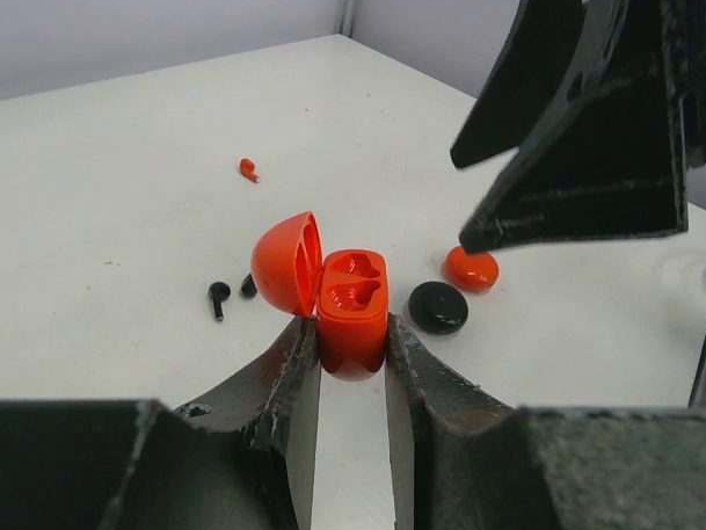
Depth to the spot at (152, 147), please. Answer in m. Reply in plain English.
=> It's roughly 0.480 m from the lens.
Which lies at the greater depth: the spot at (246, 348) or the open case at (353, 298)? Reply in plain English.
=> The spot at (246, 348) is the farther one.
how far the spot at (482, 215) from the open case at (353, 298)
Answer in m. Reply in plain English.
=> approx 0.079 m
Which is closer to the camera if you compare the spot at (101, 389) and the spot at (609, 232)? Reply in plain English.
=> Closer: the spot at (609, 232)
Give me the depth of the spot at (482, 215). Answer in m. Reply in plain English.
=> Roughly 0.184 m.
camera to the spot at (227, 227) distance pls
Answer in m. Reply in plain English.
=> Estimated at 0.412 m.
